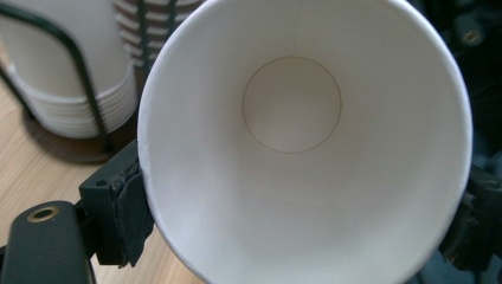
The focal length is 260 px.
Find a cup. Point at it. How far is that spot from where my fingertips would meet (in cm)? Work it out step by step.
Where the fingertips would meet: at (273, 146), depth ≈ 11.2 cm
Cup: at (296, 147), depth ≈ 14.3 cm
Forward = object depth - fingertip depth = 14.3 - 11.2 = 3.1 cm
Right of the fingertips ≈ 1.5 cm
Down from the fingertips ≈ 0.1 cm
Straight-line distance = sqrt(forward^2 + right^2 + down^2) = sqrt(3.1^2 + 1.5^2 + 0.1^2) = 3.4 cm
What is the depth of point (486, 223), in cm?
6.5
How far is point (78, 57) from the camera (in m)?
0.127
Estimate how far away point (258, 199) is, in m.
0.108
